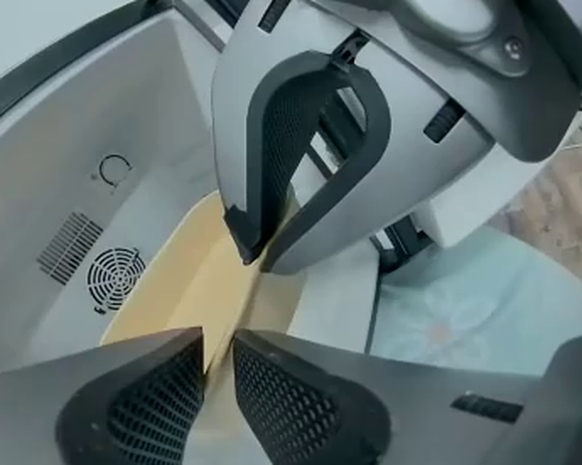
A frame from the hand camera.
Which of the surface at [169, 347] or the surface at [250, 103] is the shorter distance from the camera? The surface at [169, 347]
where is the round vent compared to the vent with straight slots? the round vent is next to the vent with straight slots.
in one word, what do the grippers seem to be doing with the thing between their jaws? gripping
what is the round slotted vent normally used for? letting air flow through
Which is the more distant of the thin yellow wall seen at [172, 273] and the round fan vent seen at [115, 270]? The round fan vent
